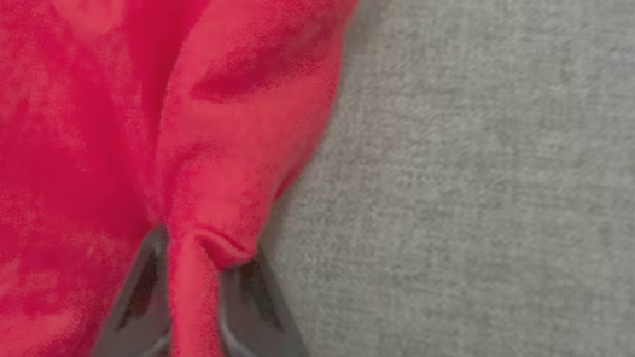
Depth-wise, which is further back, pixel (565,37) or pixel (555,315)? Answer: Pixel (565,37).
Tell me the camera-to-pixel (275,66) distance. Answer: 9.8 centimetres.
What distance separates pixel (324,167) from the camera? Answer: 10.3 centimetres.
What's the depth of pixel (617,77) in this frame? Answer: 10.7 centimetres.
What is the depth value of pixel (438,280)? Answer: 9.2 centimetres.
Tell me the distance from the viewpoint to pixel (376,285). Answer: 9.2 centimetres.
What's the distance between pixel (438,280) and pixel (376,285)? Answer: 0.9 centimetres.
